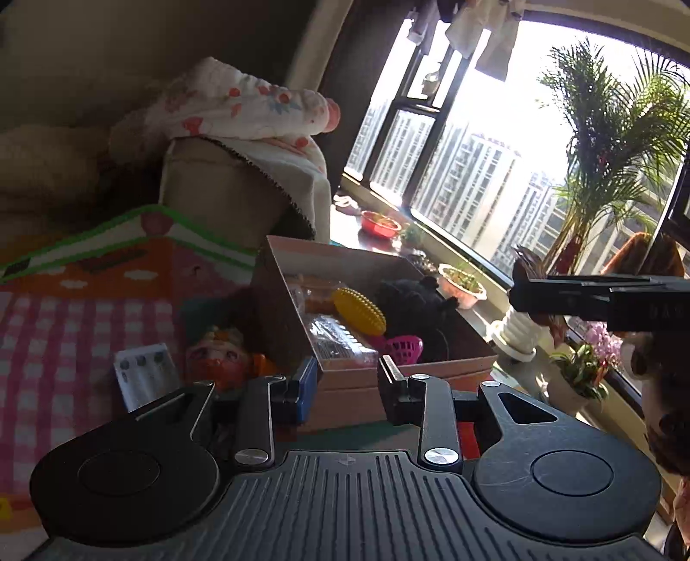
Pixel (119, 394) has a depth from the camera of 17.9 cm.
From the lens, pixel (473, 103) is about 218.0 cm away.
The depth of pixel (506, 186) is 209.1 cm.
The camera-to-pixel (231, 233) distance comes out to 42.9 cm.
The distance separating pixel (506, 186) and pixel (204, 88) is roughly 224.1 cm.
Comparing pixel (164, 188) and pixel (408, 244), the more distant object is pixel (408, 244).
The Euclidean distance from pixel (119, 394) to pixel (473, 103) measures 280.6 cm.
